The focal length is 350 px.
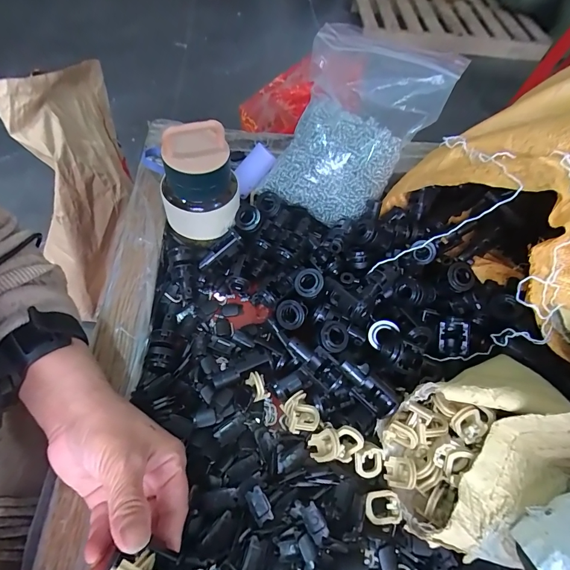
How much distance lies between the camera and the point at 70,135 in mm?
702

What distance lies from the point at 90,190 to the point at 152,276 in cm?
52.5

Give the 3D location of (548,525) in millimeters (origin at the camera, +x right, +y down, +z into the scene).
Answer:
(167, 153, 220)

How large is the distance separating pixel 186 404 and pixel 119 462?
3.46 inches

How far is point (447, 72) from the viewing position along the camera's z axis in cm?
36.2

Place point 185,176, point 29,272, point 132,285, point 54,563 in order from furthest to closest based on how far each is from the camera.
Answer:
point 132,285 > point 185,176 > point 29,272 > point 54,563

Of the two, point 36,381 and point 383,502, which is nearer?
point 36,381

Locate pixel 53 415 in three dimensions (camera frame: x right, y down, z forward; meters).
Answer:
(-0.154, 0.086, 0.230)

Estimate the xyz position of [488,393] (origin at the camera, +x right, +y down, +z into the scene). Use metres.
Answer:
(0.144, 0.077, 0.246)

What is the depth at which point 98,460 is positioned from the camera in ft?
0.683

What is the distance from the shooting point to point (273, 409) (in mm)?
308

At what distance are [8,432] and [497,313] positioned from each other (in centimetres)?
43.7

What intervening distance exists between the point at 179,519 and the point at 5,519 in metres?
0.146

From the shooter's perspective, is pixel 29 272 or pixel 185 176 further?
pixel 185 176

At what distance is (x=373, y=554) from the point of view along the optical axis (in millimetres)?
251

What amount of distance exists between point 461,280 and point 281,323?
0.571ft

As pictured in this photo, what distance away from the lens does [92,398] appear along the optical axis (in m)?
0.229

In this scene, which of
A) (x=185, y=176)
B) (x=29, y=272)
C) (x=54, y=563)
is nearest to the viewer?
(x=54, y=563)

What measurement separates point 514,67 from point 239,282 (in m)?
2.340

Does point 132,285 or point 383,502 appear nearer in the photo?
point 383,502

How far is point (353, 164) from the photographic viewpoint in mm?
357

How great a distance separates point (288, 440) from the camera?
282 mm

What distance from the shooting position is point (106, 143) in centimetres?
81.0
